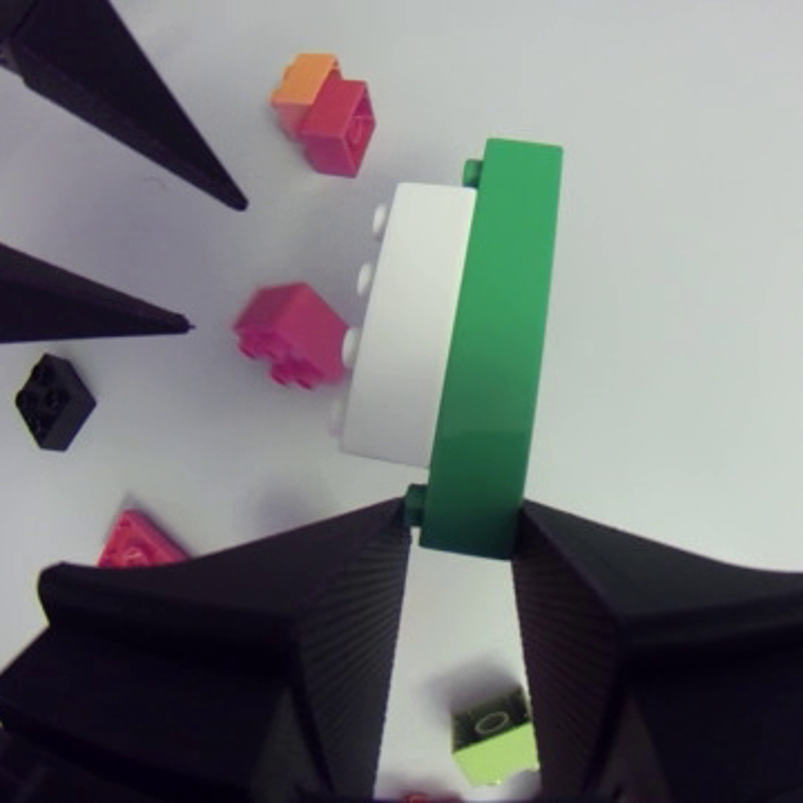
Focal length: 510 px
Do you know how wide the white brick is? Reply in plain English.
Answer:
About 0.9 inches across.
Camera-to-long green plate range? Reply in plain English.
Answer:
I'd say 4.7 inches.
